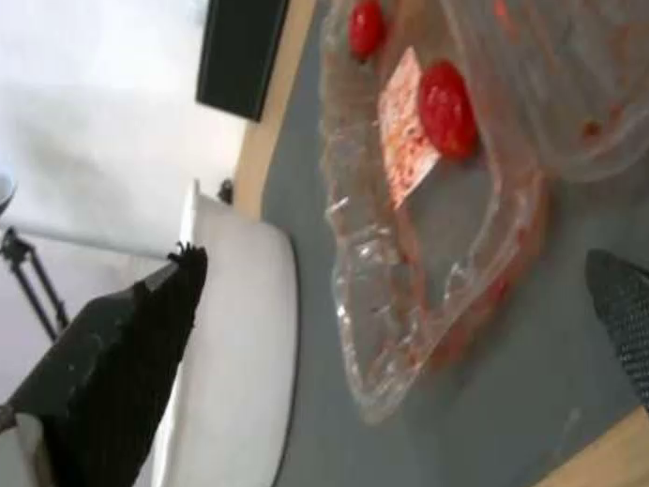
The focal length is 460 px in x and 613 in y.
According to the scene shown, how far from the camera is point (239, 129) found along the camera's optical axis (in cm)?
85.3

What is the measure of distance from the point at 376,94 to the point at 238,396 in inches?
7.41

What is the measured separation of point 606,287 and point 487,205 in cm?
6.5

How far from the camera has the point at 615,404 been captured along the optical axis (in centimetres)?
12.0

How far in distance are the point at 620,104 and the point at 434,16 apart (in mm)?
118

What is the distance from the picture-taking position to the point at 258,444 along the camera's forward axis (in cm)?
36.5

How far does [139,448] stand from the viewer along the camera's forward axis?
0.096 meters

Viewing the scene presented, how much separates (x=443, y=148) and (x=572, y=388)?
9.3 cm

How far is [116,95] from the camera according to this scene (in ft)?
2.609

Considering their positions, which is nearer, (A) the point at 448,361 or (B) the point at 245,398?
(A) the point at 448,361

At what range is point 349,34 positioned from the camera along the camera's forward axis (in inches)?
11.58

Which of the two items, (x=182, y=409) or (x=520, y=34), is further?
(x=182, y=409)

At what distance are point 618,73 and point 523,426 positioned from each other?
9.0 centimetres

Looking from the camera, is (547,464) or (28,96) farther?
(28,96)

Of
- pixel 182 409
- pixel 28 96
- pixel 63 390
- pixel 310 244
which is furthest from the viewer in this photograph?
pixel 28 96

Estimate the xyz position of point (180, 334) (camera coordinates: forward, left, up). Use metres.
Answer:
(0.117, 0.036, -0.017)

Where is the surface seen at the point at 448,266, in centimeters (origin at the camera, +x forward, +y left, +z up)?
(19.8, -5.5, -0.7)

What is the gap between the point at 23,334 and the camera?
1.099m

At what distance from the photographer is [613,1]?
0.438 feet

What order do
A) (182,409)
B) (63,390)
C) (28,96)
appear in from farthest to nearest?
(28,96) > (182,409) > (63,390)

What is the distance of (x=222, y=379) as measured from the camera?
1.072ft

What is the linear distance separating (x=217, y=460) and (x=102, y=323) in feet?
0.924

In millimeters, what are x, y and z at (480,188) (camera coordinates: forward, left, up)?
(184, -64, 17)
